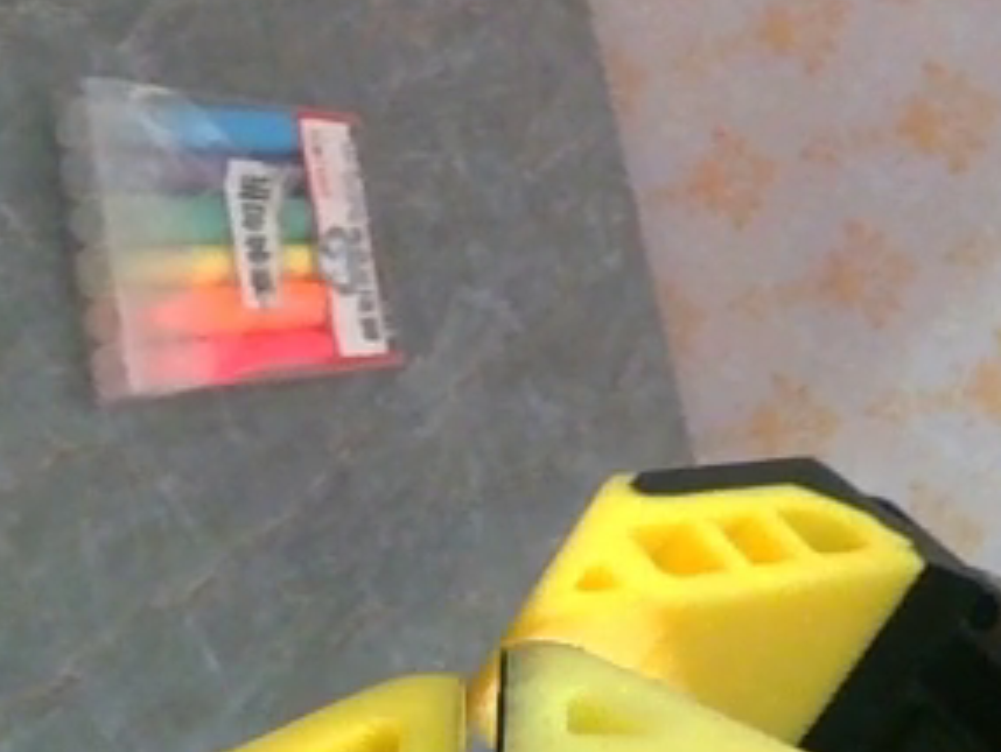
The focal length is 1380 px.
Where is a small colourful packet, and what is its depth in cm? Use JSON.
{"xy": [225, 253], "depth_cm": 43.8}
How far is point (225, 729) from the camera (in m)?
0.415
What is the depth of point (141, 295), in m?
0.406
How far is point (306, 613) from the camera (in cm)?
45.6
